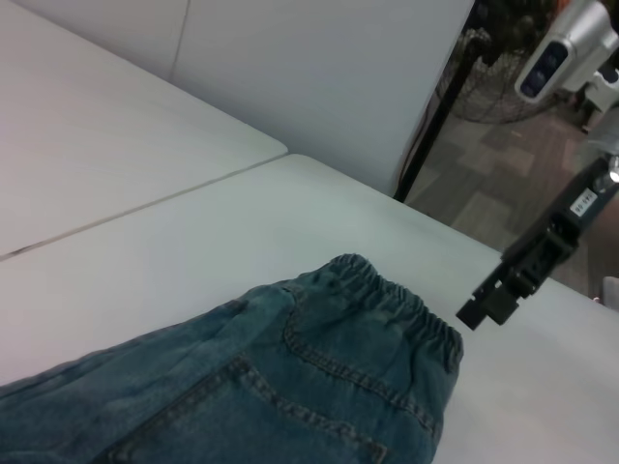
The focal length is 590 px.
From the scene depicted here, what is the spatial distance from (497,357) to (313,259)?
193mm

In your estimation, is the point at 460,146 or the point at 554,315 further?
the point at 460,146

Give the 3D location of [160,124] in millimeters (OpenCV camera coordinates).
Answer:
(-184, -145, 764)

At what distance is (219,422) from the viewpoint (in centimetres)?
35.1

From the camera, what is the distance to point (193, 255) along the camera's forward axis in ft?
1.701

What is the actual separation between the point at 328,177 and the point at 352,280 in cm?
32.1

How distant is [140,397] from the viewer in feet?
1.137

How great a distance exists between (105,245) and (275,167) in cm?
32.1

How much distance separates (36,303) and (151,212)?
0.175 meters

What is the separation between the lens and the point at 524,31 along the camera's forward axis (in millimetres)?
1557

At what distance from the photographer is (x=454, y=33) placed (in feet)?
2.509

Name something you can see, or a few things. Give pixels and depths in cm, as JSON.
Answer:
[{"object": "black pole", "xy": [438, 122], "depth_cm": 174.7}, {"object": "waistband", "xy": [386, 299], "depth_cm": 50.6}]

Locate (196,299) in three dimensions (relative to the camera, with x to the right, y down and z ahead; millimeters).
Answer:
(-84, 50, 466)

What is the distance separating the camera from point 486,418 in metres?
0.459

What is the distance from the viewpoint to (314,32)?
2.734 ft

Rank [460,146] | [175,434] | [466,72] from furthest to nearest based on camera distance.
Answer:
[460,146] > [466,72] > [175,434]

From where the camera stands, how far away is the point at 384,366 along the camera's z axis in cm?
43.1

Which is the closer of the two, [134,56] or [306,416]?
[306,416]
